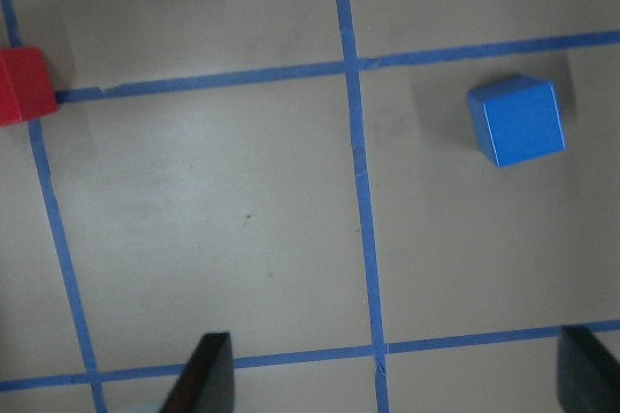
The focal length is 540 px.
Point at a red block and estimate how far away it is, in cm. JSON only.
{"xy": [18, 96], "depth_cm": 36.2}
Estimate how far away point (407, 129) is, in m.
0.415
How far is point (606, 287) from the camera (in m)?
0.449
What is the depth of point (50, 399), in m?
0.463
